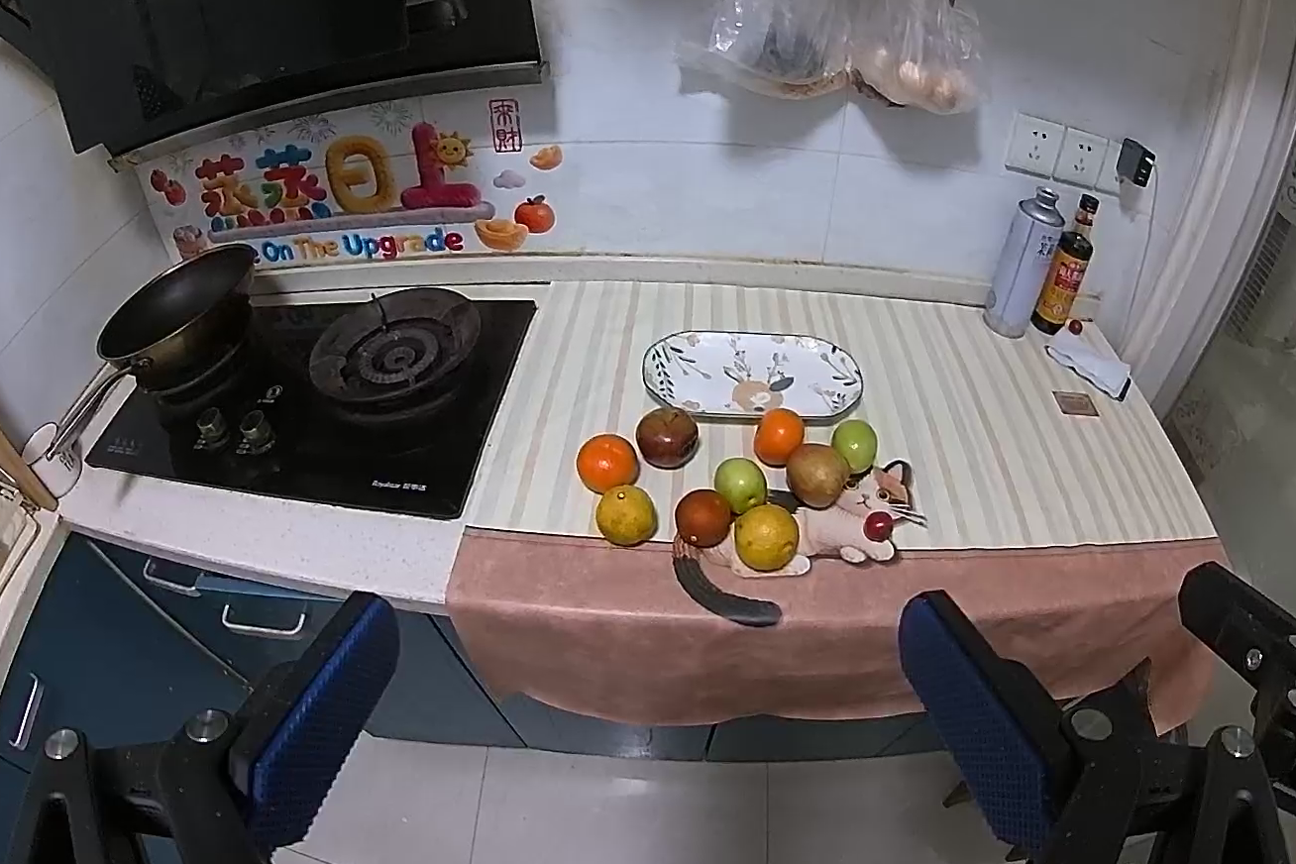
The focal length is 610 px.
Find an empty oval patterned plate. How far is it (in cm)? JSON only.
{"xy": [752, 375], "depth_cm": 77.3}
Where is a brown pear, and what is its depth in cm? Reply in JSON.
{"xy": [816, 475], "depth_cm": 59.9}
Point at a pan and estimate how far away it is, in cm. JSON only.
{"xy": [173, 302], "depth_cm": 79.3}
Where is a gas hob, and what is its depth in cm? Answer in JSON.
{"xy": [315, 396], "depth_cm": 75.5}
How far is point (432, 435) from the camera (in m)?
0.704
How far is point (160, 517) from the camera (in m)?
0.607
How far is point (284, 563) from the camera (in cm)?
57.3
